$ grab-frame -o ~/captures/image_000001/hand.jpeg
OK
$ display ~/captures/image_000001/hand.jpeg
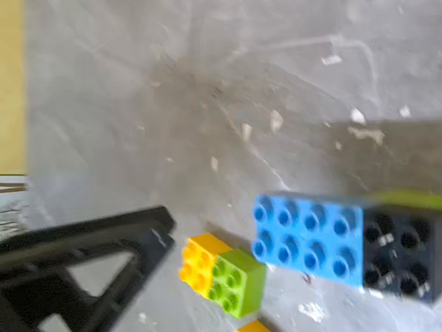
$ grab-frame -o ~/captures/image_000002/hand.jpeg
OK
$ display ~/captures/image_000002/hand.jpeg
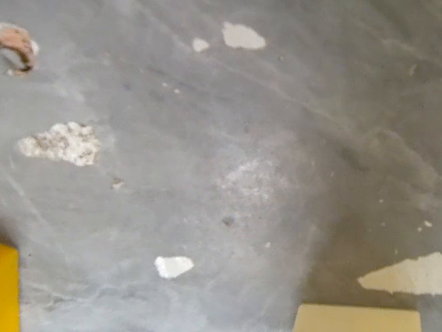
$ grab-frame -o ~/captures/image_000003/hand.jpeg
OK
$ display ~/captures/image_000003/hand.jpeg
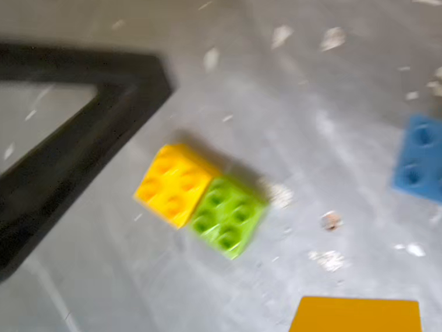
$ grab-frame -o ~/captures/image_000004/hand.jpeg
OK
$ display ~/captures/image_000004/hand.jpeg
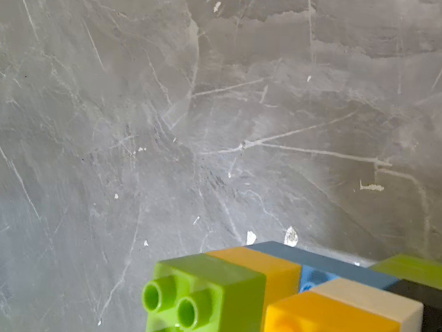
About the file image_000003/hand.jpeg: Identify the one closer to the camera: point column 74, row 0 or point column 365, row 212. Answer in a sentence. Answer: Point column 365, row 212 is the nearer one.
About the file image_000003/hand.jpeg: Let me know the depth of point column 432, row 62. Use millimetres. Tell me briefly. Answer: 192 millimeters or so.
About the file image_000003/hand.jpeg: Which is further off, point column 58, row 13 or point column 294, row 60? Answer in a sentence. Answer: I'd go with point column 58, row 13.
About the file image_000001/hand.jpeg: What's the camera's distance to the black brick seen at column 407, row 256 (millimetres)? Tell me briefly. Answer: Depth: 138 millimeters.
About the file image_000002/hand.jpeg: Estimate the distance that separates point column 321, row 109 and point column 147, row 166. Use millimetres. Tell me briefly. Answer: Close to 45 millimeters.
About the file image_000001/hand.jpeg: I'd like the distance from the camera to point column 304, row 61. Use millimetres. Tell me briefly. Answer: Roughly 246 millimeters from the viewpoint.
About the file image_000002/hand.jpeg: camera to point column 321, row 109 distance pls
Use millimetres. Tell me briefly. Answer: Somewhere near 84 millimeters.
